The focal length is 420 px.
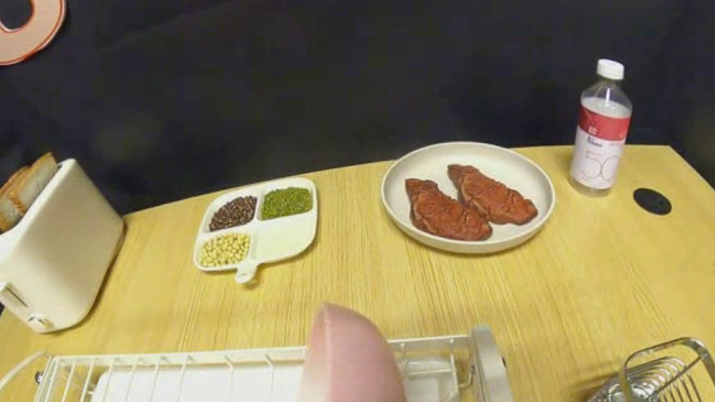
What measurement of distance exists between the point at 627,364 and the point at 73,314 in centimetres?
53.1

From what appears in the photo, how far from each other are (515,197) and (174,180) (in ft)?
1.759

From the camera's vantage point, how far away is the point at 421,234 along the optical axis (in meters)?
0.401

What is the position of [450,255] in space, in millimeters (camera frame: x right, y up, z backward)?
(92, -60, -406)

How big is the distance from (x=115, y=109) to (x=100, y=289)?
325mm

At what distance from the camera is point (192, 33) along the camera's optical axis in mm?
499

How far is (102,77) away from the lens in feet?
1.733

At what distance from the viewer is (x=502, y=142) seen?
0.610 m

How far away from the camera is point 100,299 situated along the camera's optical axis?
437 millimetres

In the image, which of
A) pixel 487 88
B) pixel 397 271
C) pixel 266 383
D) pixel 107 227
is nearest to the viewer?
pixel 266 383

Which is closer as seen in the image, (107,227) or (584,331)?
(584,331)

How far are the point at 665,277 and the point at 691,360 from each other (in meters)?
0.170

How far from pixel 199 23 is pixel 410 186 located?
37.5cm

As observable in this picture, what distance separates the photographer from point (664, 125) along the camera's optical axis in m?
0.557

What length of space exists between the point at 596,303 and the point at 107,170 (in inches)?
29.55

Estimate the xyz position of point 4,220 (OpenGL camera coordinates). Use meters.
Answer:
(-0.397, 0.011, -0.355)

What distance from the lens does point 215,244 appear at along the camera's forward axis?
0.460m

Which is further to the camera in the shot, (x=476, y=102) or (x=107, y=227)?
(x=476, y=102)

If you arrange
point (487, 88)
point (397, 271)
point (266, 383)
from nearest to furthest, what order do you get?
1. point (266, 383)
2. point (397, 271)
3. point (487, 88)

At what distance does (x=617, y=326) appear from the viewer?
0.998 feet

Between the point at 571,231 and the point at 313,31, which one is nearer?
the point at 571,231

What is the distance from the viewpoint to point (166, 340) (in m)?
0.365

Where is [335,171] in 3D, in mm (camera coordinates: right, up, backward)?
(-30, 47, -575)
